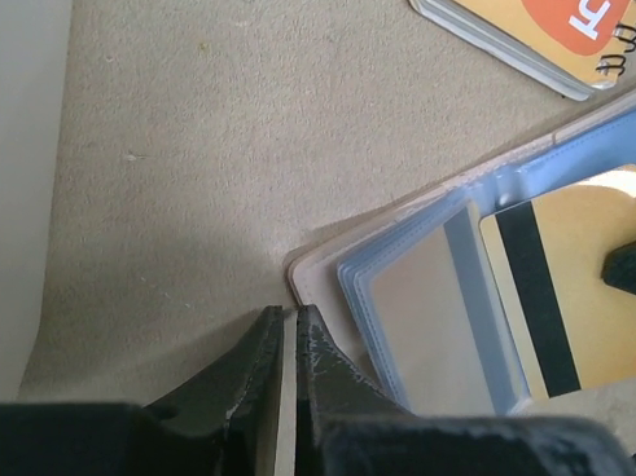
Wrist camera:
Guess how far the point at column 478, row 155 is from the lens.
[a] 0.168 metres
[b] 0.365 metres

a

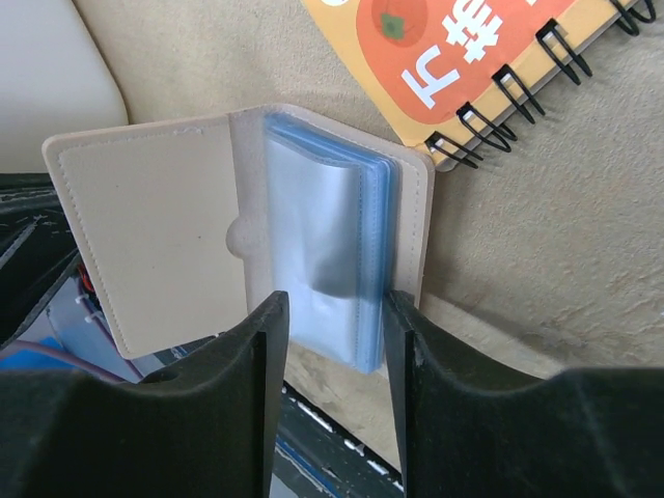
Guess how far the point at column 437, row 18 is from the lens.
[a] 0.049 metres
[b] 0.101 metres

b

